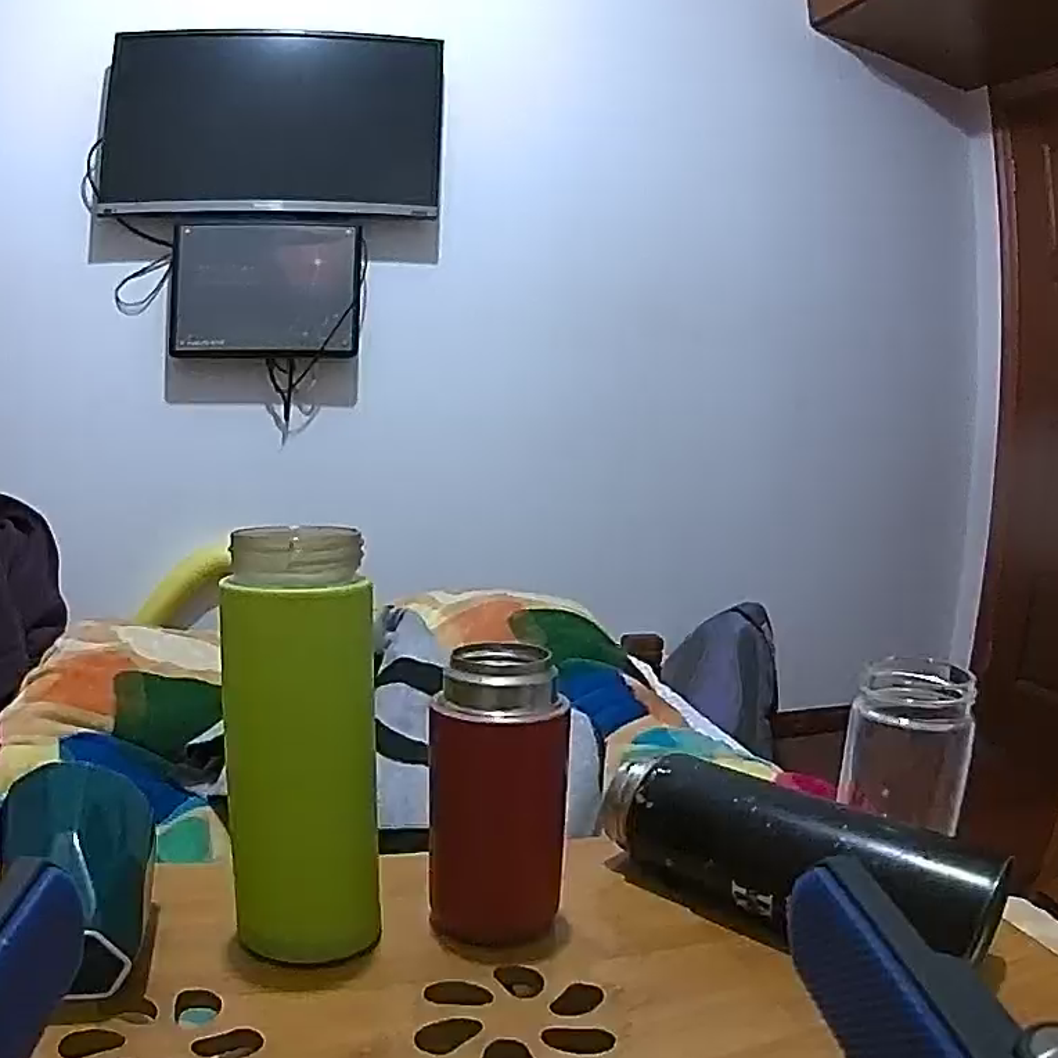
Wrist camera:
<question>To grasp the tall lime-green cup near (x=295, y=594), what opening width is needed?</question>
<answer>6.1 cm.</answer>
